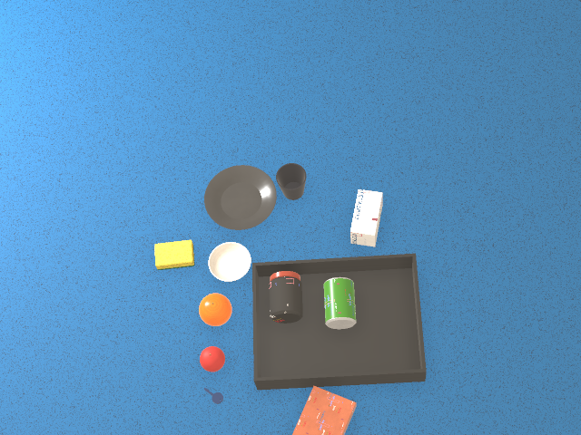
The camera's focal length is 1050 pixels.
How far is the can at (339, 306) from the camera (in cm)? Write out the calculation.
Actual size ≈ 12.2 cm
Edges: (339, 277), (339, 328)
Apparent size = 328 − 277 = 51 px
Distance from the camera = focal length × actual size / apparent size = 1050 × 12.2 / 51 = 251.2 cm
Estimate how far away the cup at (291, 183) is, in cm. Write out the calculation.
Actual size ≈ 9.3 cm
Edges: (291, 163), (291, 199)
Apparent size = 199 − 163 = 36 px
Distance from the camera = focal length × actual size / apparent size = 1050 × 9.3 / 36 = 271.2 cm
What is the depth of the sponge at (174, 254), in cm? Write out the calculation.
Actual size ≈ 9.7 cm
Edges: (155, 257), (193, 252)
Apparent size = √((193 − 155)² + (257 − 252)²) = 38 px
Distance from the camera = focal length × actual size / apparent size = 1050 × 9.7 / 38 = 268.0 cm
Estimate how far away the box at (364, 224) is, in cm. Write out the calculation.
Actual size ≈ 13.4 cm
Edges: (361, 244), (371, 191)
Apparent size = √((371 − 361)² + (244 − 191)²) = 54 px
Distance from the camera = focal length × actual size / apparent size = 1050 × 13.4 / 54 = 260.6 cm
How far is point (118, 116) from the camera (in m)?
2.888
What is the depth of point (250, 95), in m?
2.883
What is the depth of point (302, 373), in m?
2.525
